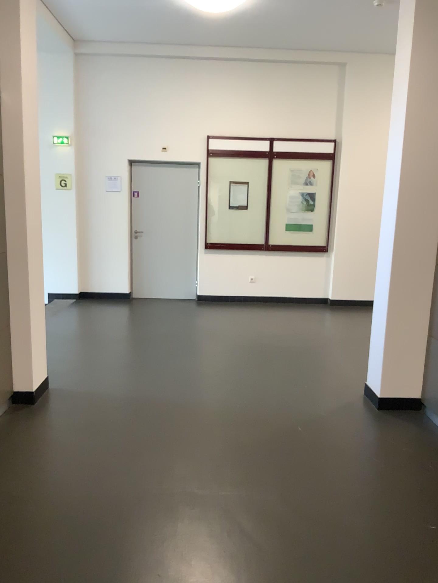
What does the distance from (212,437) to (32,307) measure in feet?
5.21

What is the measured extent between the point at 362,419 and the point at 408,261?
1139 mm

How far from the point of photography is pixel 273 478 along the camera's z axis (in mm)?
2635

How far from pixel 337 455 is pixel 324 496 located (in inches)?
17.8

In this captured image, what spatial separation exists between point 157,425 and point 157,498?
80cm

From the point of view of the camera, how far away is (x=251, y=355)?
15.4 feet

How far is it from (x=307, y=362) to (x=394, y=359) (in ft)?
3.73

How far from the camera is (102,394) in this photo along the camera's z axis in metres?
3.68

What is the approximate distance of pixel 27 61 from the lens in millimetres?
3248

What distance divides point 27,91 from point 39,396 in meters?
2.12

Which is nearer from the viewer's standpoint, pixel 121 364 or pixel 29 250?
pixel 29 250

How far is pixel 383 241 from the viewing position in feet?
11.3

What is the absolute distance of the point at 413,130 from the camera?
3227 mm

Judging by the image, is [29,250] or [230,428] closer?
[230,428]

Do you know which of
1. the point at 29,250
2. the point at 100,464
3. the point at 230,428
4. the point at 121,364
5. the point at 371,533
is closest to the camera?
the point at 371,533

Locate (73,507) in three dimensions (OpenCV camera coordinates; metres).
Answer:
(-0.70, 1.04, 2.32)

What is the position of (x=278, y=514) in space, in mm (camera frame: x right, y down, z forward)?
(277, 1071, 2326)

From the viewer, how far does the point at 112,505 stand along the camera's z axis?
7.71 ft

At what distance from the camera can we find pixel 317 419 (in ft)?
11.1

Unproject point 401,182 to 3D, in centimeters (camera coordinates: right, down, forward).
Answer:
(122, -72, 329)

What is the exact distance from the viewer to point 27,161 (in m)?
3.25

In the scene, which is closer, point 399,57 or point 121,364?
point 399,57

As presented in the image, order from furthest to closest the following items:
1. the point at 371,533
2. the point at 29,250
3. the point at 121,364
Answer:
1. the point at 121,364
2. the point at 29,250
3. the point at 371,533
